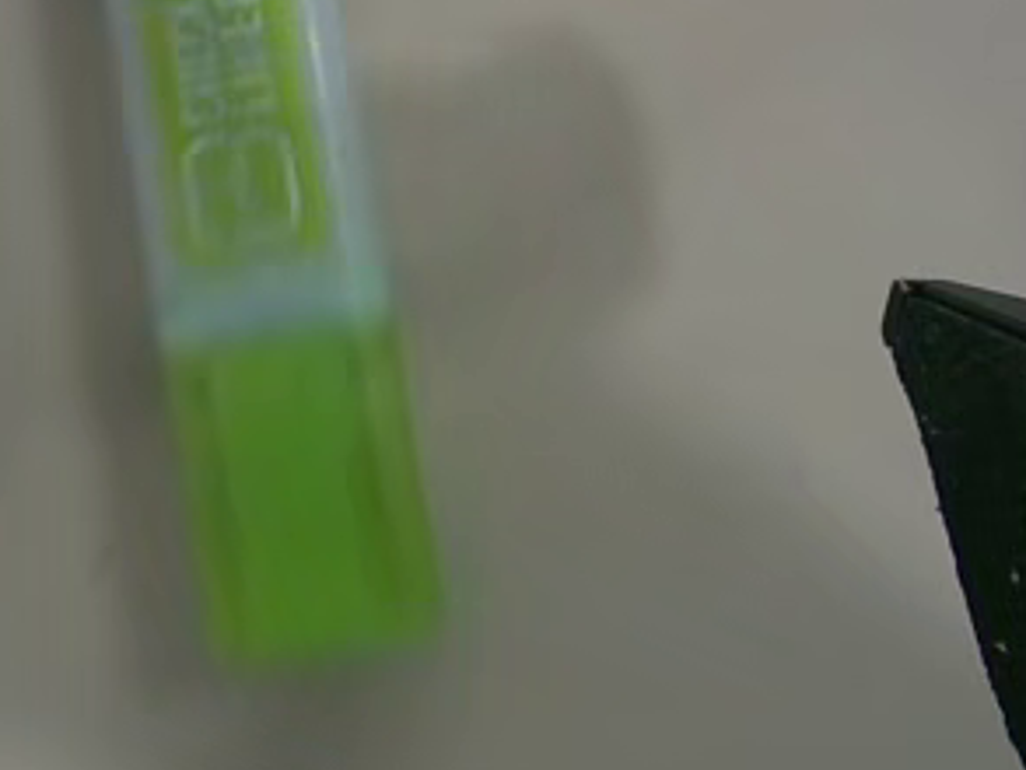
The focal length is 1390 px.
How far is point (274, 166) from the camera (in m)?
0.152
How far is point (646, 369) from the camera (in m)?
0.151
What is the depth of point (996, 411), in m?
0.089
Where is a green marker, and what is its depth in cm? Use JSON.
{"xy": [264, 260], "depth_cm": 15.1}
